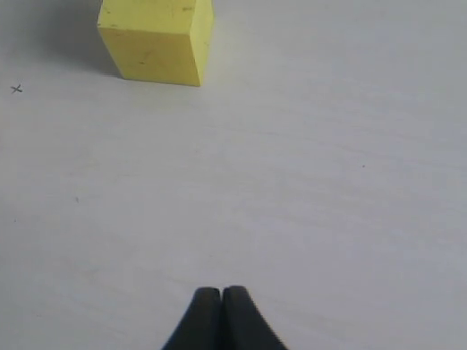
Input: Tell me the along-axis distance from the gripper's tips to the yellow cube.
1. 32.6 cm
2. 19.8 cm
Output: 2
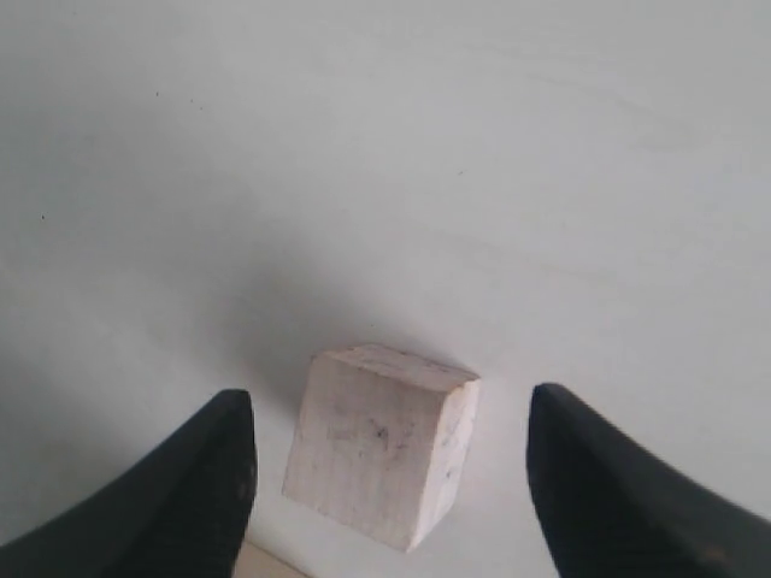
Input: Tell me the along-axis distance from the gripper's tips to the large pale wood cube.
1. 2.9 cm
2. 0.3 cm
3. 0.6 cm
4. 1.4 cm
Output: 1
